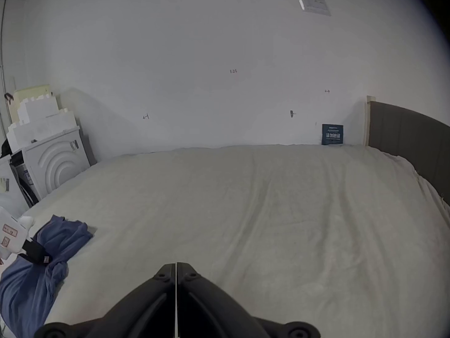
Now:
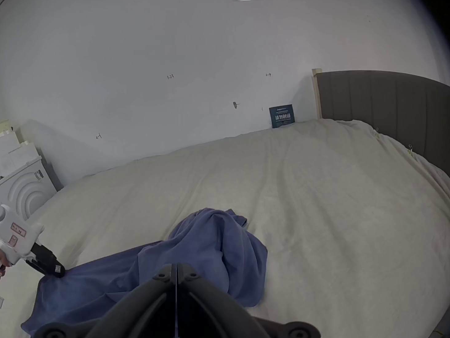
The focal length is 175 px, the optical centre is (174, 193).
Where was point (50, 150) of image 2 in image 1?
[90, 121]
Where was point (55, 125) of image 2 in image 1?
[100, 98]
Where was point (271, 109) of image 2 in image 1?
[323, 125]
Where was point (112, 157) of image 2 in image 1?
[156, 140]
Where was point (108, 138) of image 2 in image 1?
[156, 121]
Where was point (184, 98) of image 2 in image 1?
[243, 95]
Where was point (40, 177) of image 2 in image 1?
[75, 147]
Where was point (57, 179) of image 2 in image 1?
[91, 153]
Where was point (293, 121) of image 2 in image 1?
[341, 142]
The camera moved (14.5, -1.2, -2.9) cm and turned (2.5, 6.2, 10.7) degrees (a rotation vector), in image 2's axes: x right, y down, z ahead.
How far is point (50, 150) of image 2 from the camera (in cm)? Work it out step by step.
Match in image 1: (90, 121)
Lens distortion: too large to triangulate
Depth by eye ~ 130.7 cm
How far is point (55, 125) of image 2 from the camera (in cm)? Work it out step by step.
Match in image 1: (100, 98)
Lens distortion: too large to triangulate
Depth by eye ~ 118.8 cm
